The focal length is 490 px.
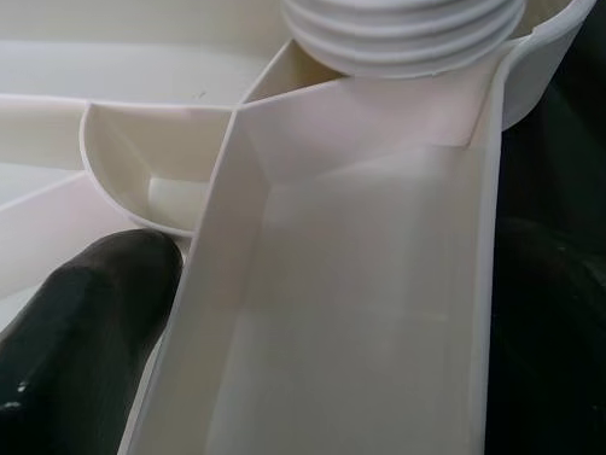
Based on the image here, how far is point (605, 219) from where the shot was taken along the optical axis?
110mm

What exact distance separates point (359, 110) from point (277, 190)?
3.0cm

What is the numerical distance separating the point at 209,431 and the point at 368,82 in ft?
0.252

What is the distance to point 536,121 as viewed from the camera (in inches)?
4.80

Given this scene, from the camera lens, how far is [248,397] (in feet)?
0.334

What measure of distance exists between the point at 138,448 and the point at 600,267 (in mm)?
72

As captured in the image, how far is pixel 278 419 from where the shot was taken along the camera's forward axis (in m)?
0.099

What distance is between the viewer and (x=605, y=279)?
6.6 cm

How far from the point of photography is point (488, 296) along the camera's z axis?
7.1 centimetres

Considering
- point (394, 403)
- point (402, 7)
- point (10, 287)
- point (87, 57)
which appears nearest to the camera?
point (402, 7)

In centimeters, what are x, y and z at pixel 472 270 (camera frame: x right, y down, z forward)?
(2.6, 0.7, 7.6)

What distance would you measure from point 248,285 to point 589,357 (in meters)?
0.068

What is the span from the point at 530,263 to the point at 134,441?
0.215 ft

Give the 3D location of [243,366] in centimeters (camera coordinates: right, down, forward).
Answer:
(-1.3, 3.0, 10.5)

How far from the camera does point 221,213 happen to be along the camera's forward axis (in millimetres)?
99

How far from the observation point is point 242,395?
0.335 ft

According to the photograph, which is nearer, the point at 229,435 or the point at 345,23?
the point at 345,23

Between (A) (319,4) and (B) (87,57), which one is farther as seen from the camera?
(B) (87,57)

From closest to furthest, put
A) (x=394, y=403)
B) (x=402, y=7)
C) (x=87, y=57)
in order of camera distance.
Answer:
(x=402, y=7)
(x=394, y=403)
(x=87, y=57)

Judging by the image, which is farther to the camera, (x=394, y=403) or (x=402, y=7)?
(x=394, y=403)

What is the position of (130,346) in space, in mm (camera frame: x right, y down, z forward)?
(-26, 18, 73)

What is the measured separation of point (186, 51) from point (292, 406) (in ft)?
0.348

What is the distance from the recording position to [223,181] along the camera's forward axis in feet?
0.327
